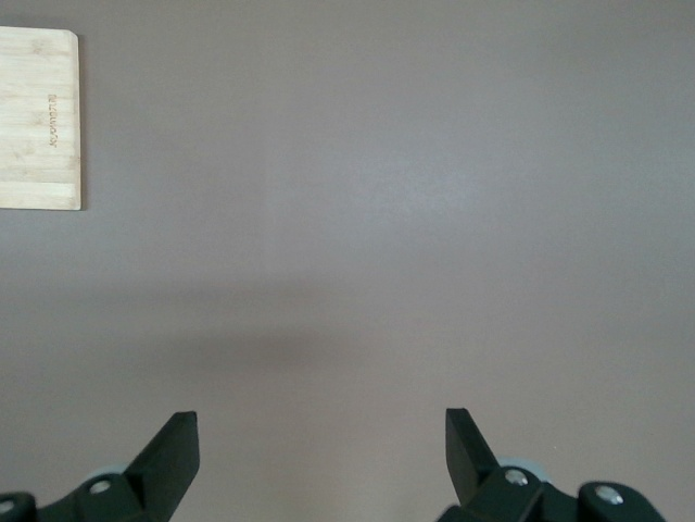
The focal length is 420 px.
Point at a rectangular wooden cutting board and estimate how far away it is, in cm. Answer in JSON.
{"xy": [39, 70], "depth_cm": 56.5}
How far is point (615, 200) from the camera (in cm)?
60.1
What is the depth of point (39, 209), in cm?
59.2
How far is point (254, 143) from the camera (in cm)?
58.9
